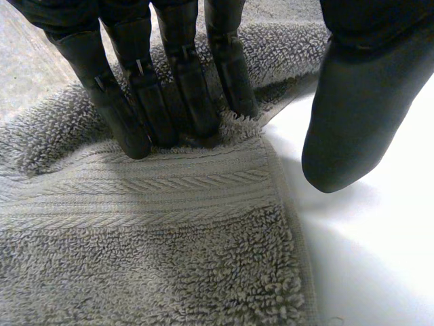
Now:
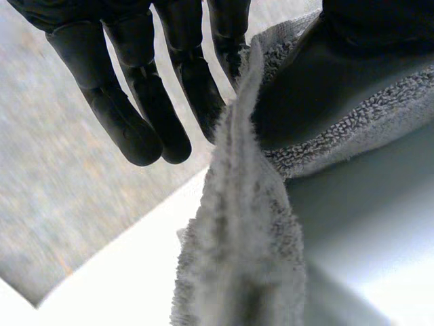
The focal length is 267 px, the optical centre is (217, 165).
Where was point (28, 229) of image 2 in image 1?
out of view
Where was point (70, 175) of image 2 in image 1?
out of view
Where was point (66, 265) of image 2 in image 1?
out of view
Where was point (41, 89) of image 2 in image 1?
out of view
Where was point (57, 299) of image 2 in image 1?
out of view
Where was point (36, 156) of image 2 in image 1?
out of view
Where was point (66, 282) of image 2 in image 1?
out of view
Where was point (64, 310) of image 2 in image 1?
out of view
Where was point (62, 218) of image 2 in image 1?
out of view
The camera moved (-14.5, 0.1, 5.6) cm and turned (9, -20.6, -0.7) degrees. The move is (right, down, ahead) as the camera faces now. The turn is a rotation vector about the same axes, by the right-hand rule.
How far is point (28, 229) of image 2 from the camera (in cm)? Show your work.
In image 1: out of view, so can't triangulate
Estimated depth ≈ 52.4 cm
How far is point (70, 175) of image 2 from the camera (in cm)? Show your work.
In image 1: out of view, so can't triangulate
Estimated depth ≈ 53.8 cm
